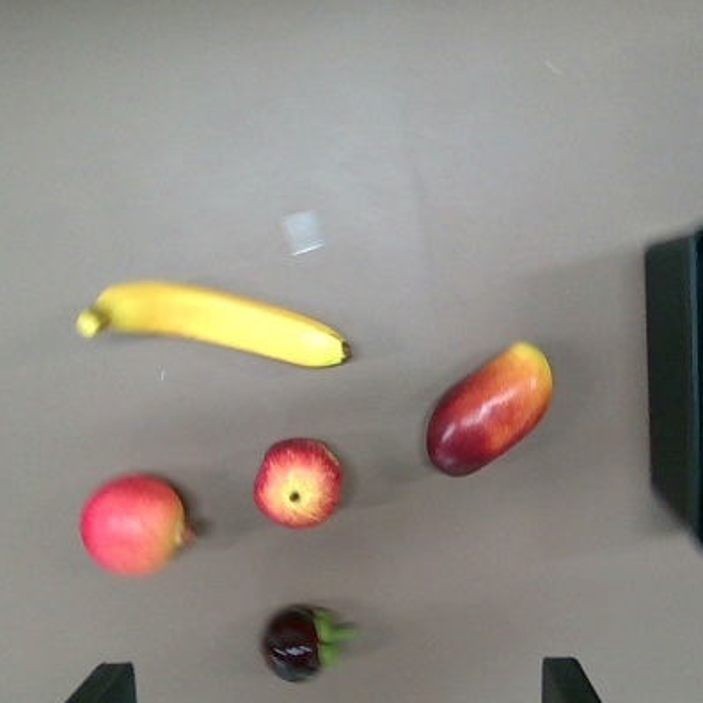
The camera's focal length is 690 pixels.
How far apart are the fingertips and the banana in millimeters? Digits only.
390
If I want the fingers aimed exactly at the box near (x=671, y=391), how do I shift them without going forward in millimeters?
227 to the right / 49 up
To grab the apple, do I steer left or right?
left
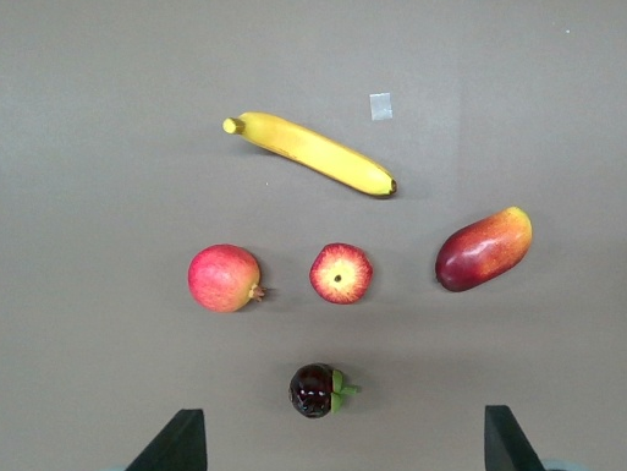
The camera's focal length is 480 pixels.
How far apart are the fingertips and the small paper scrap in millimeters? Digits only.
444
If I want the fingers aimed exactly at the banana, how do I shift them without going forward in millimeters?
61 to the left / 125 up
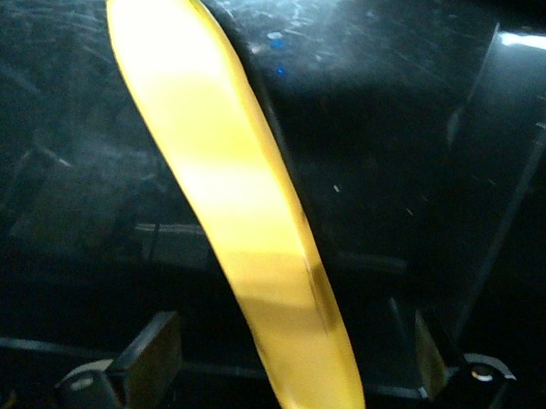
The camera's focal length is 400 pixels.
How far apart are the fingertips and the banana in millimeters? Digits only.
59
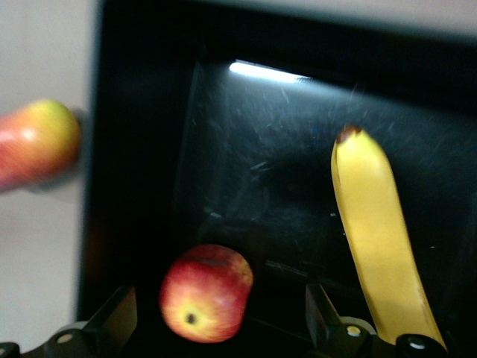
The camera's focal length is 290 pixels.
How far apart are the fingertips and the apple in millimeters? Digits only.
45
